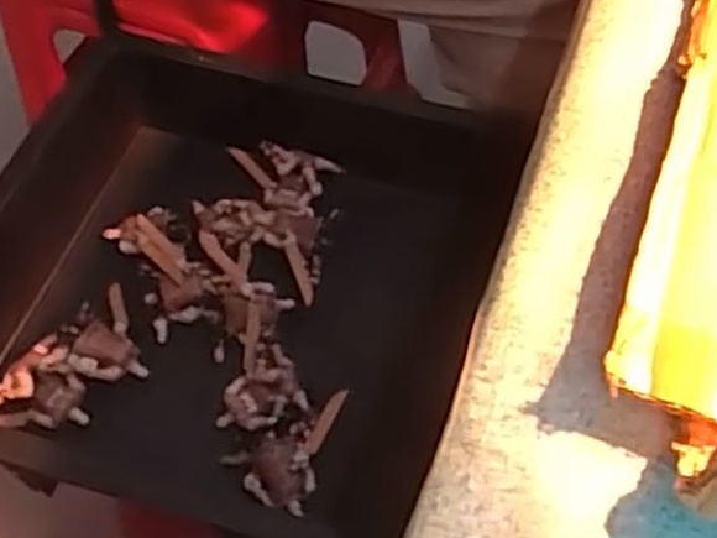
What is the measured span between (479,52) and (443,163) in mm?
128

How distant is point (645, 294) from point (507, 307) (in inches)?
1.74

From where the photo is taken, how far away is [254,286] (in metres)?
0.62

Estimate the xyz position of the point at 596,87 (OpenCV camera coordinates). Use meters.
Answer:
(0.092, -0.070, 0.336)

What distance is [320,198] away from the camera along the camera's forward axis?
676 mm

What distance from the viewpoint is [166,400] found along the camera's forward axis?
61.6cm

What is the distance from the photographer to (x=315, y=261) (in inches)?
25.38

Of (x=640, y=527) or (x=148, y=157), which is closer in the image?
(x=640, y=527)

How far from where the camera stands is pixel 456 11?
65.5 centimetres

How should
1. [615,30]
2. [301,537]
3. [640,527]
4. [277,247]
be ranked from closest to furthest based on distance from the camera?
[640,527]
[615,30]
[301,537]
[277,247]

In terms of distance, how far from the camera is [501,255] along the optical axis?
0.30 metres

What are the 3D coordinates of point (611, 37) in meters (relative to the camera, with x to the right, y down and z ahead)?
(0.102, -0.093, 0.350)

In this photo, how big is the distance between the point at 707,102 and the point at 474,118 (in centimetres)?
30.5

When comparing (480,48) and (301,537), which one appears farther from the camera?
(480,48)

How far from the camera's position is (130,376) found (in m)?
0.61

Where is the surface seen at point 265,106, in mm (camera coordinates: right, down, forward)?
(-69, -121, 662)

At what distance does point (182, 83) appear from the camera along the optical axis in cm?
67.1

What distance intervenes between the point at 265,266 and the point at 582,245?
0.38 m

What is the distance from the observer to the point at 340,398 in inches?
22.54

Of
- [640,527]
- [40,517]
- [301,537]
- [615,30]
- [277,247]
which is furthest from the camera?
[40,517]

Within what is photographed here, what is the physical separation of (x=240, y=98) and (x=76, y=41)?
30.6 cm

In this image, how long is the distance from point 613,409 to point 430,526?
0.07 metres
